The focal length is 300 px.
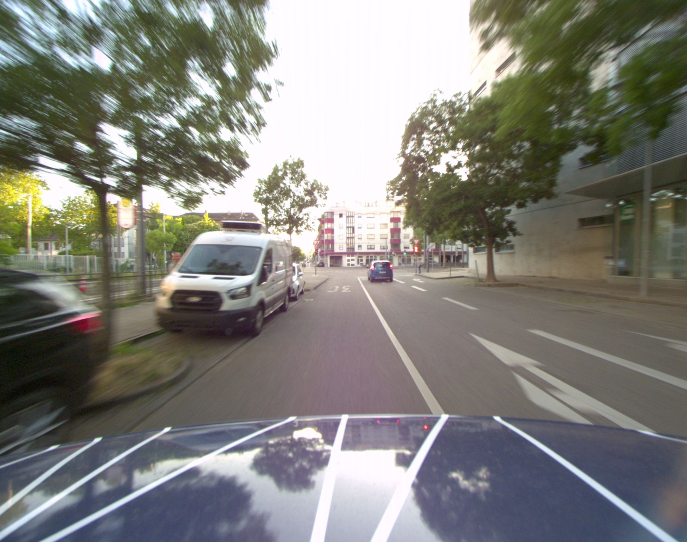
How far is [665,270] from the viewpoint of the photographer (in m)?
11.3

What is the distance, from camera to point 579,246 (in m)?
15.6

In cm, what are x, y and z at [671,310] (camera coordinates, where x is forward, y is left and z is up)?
(820, -915, -111)

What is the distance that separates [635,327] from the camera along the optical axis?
6821mm

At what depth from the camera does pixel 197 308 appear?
5511 mm

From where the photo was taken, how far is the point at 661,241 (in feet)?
37.5

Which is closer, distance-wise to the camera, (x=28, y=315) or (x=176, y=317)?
(x=28, y=315)

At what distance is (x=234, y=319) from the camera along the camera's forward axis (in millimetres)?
5609

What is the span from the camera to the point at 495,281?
16.4 meters

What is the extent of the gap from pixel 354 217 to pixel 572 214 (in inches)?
2564

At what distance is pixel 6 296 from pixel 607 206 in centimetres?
1985

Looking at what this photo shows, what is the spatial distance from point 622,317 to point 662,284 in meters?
5.64

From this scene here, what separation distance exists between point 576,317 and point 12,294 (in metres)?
10.8

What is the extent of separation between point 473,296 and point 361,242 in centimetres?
6518

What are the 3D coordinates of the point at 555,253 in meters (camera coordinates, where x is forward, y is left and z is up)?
(16.94, -12.22, 1.01)

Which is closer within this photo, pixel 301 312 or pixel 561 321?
pixel 561 321

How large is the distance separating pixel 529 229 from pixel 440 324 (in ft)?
48.9

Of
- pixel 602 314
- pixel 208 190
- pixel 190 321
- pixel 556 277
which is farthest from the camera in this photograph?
pixel 556 277

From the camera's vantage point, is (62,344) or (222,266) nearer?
(62,344)

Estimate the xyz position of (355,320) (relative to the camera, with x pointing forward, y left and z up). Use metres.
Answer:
(8.60, -0.33, -1.43)

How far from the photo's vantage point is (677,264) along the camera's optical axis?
10.9 m

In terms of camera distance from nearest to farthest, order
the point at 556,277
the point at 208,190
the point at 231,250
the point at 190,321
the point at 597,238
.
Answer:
the point at 208,190 → the point at 190,321 → the point at 231,250 → the point at 597,238 → the point at 556,277

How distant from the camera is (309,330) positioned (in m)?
7.50
